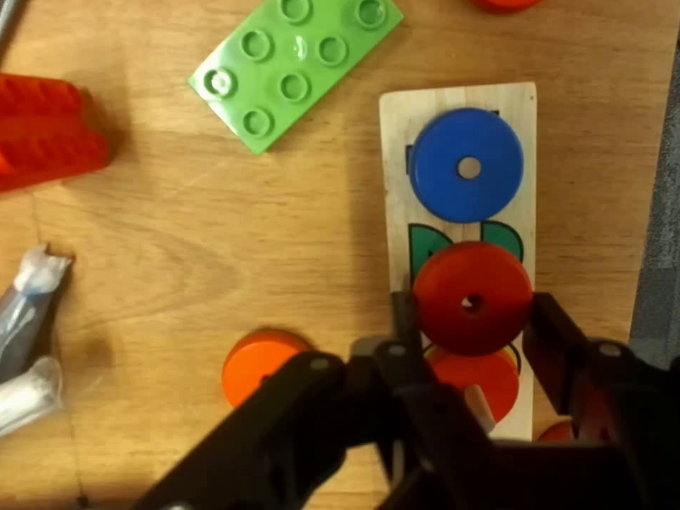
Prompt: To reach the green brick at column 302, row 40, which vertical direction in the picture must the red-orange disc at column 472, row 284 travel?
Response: up

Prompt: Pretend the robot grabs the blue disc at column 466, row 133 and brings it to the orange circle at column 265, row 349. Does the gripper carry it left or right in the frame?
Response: left

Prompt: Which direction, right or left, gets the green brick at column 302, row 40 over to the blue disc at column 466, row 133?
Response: right

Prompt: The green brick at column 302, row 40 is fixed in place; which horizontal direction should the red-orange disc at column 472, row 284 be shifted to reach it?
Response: left

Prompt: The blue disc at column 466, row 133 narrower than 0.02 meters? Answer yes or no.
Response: no

